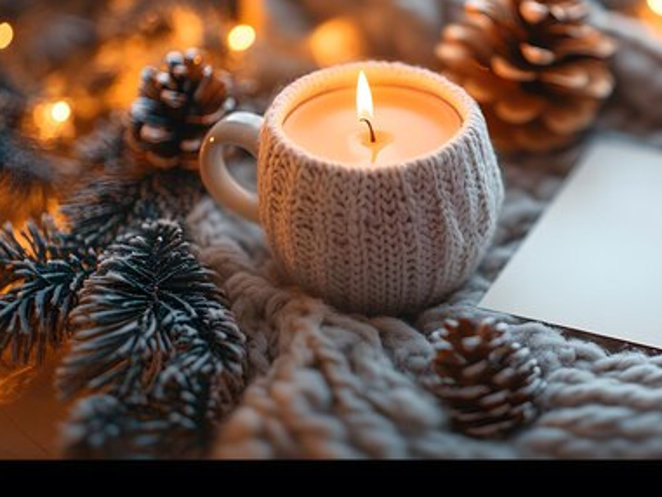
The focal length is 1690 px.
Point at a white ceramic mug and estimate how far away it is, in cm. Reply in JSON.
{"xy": [364, 204], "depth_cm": 65.3}
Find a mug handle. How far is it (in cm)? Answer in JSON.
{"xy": [216, 162], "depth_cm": 70.8}
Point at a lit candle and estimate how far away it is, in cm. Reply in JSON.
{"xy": [372, 125], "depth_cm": 69.5}
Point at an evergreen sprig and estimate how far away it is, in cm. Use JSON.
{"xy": [150, 350], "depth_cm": 65.2}
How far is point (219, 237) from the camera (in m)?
0.73
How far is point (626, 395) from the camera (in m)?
0.65
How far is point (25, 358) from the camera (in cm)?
67.4
